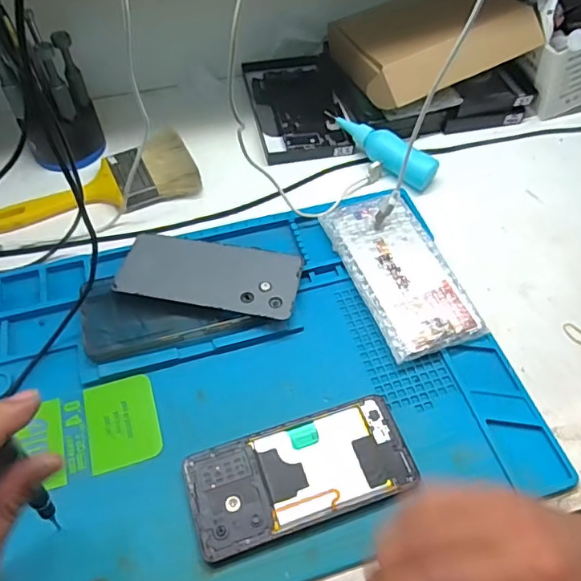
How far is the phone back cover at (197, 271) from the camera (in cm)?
47.2
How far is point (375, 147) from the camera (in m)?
0.553
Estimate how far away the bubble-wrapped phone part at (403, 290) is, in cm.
48.7
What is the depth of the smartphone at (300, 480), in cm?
38.9
